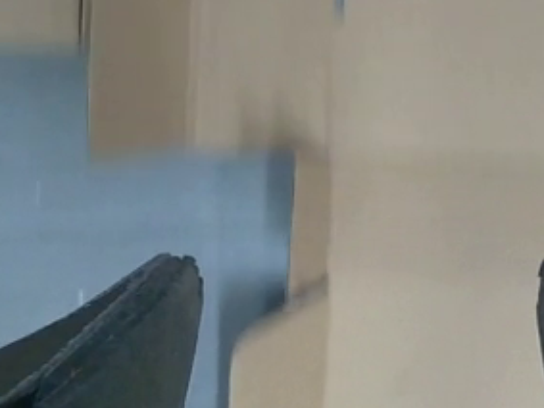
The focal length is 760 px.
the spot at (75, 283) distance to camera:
346 millimetres.
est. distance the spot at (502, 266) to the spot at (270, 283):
111 millimetres.
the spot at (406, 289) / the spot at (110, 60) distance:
166 millimetres.
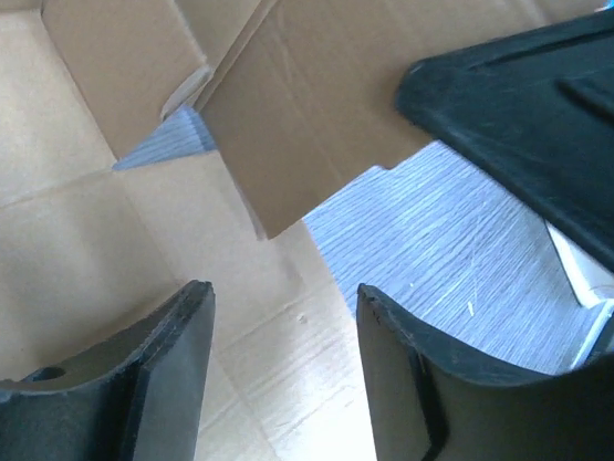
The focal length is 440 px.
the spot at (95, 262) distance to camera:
142 millimetres.
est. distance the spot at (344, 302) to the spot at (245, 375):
60 millimetres.
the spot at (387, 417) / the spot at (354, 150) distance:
74 millimetres.
